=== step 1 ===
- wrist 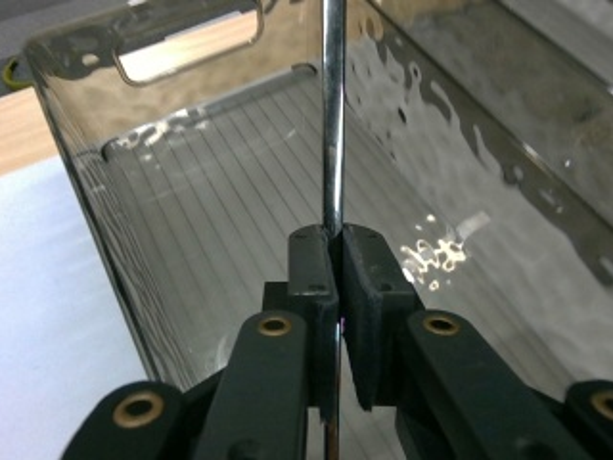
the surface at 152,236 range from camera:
220 millimeters
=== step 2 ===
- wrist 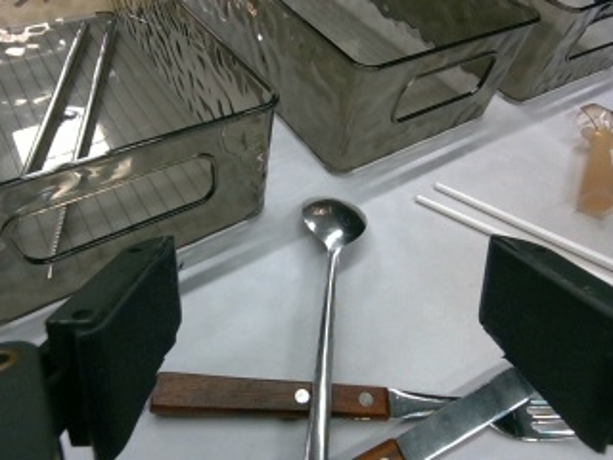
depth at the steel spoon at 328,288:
200 millimeters
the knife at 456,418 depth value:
176 millimeters
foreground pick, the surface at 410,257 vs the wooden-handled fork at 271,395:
the wooden-handled fork at 271,395
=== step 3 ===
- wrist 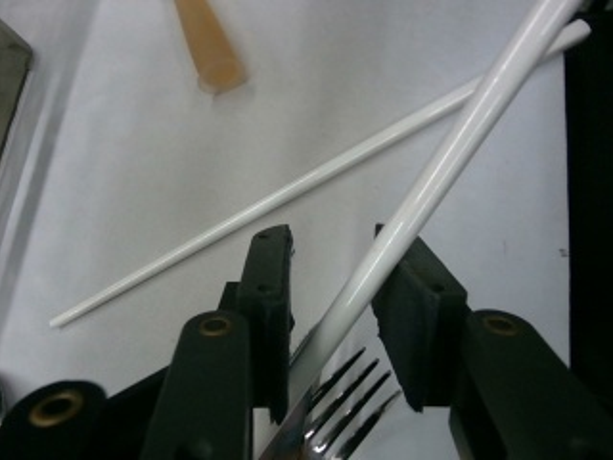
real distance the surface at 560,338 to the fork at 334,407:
82 millimeters
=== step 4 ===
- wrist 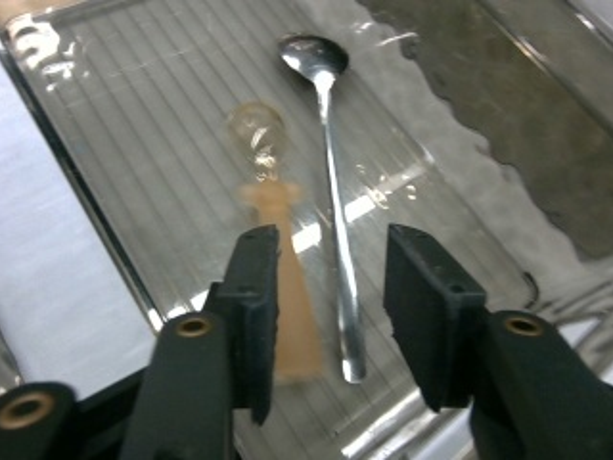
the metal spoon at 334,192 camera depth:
196 millimeters
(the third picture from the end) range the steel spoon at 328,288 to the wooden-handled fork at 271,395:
56 millimeters
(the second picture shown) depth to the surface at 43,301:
182 millimeters
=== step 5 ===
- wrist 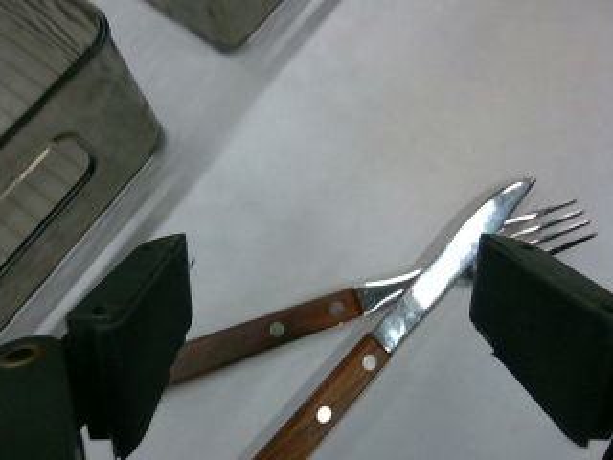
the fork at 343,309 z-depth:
180 millimeters
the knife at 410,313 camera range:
185 millimeters
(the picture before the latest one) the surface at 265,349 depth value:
79 millimeters
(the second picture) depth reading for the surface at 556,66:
328 millimeters
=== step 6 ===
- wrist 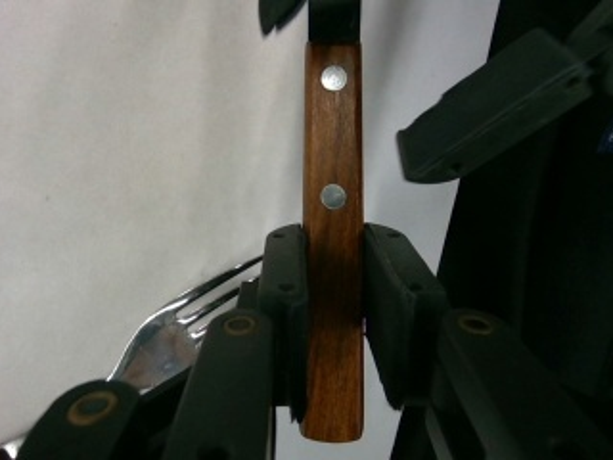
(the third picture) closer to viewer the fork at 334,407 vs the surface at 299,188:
the fork at 334,407
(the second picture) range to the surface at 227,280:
209 millimeters
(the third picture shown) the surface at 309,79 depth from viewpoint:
183 millimeters
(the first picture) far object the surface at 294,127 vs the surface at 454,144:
the surface at 294,127
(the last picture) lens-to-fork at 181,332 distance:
142 millimeters
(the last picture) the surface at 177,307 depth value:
143 millimeters
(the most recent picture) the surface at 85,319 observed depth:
137 millimeters
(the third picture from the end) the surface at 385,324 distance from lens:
177 millimeters
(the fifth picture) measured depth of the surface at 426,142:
208 millimeters
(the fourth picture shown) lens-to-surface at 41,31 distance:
203 millimeters
